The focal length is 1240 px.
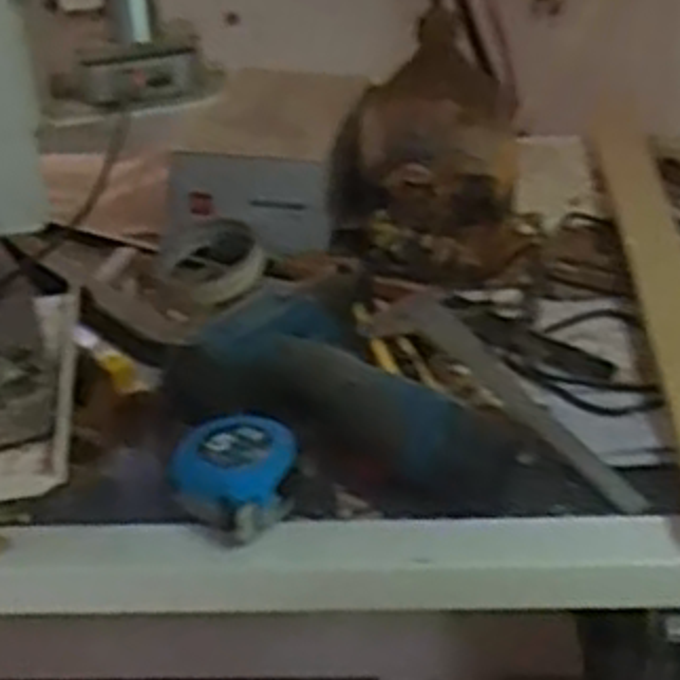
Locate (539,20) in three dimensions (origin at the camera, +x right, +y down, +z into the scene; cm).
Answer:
(39.9, -64.3, 252.4)

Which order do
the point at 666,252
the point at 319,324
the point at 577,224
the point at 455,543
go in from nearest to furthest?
1. the point at 455,543
2. the point at 319,324
3. the point at 666,252
4. the point at 577,224

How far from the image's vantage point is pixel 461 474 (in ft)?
2.21

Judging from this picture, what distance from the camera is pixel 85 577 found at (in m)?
0.66

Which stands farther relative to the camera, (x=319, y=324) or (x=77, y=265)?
(x=77, y=265)

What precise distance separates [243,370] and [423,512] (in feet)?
0.42

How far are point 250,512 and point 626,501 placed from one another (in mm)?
210

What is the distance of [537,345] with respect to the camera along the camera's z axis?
2.723ft

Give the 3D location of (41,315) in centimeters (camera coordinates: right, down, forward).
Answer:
(-17.3, -1.4, 70.8)

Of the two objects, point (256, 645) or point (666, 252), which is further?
point (256, 645)

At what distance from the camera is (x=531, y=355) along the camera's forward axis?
821 mm

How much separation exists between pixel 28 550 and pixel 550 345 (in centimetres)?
36.5

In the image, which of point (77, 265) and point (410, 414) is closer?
point (410, 414)

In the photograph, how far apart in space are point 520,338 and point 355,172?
23.4cm

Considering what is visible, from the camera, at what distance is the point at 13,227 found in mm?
744

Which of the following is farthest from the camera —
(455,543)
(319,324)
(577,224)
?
(577,224)

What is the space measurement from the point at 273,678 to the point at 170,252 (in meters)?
0.40

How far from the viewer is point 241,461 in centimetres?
67.0

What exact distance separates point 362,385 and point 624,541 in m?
0.16

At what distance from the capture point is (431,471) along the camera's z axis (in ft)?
2.23

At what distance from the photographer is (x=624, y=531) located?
2.211 ft

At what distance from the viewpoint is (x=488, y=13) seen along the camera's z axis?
246.5cm

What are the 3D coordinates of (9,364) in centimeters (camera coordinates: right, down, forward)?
(-17.2, 1.3, 63.3)
